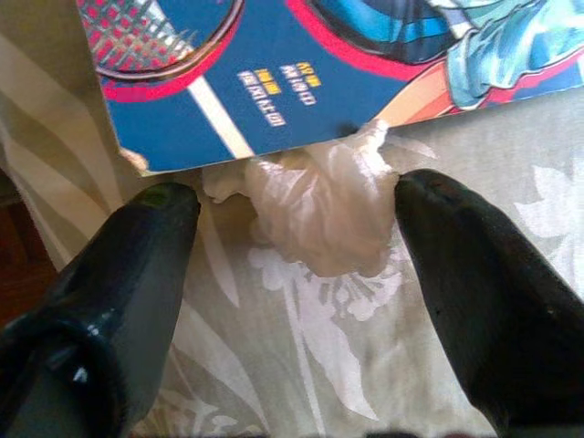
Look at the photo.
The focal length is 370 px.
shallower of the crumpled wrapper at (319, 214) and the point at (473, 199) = The point at (473, 199).
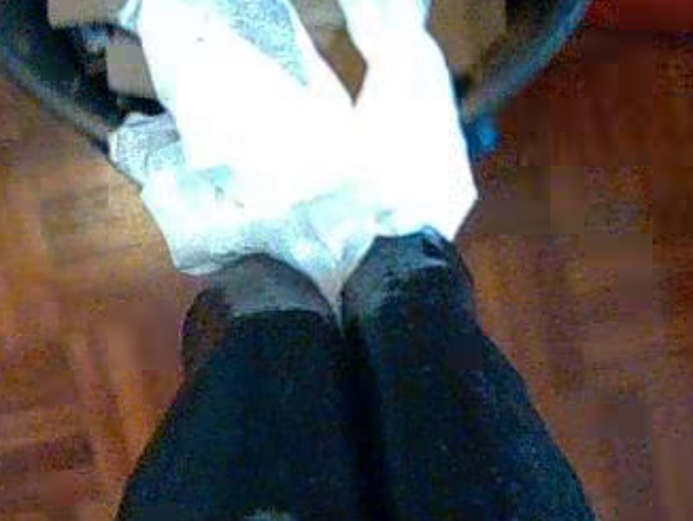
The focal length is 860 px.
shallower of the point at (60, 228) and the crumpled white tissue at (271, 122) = The crumpled white tissue at (271, 122).
